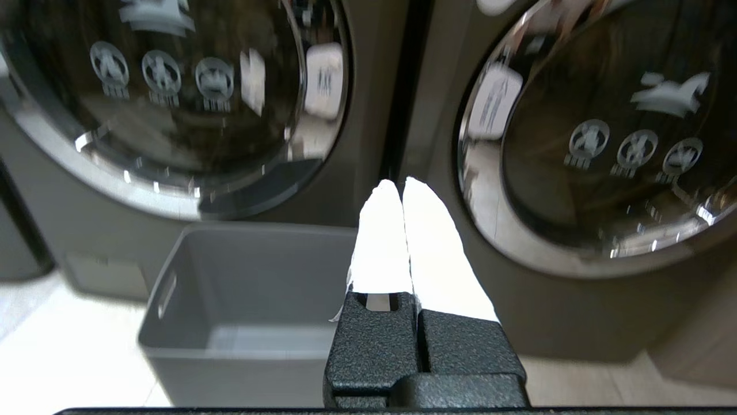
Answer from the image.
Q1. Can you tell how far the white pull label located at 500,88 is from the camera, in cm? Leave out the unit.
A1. 51.6

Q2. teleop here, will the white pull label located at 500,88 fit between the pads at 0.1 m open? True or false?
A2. True.

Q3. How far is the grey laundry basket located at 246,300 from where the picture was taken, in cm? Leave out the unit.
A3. 80.9

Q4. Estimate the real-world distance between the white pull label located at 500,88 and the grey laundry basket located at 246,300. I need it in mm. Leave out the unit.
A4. 648

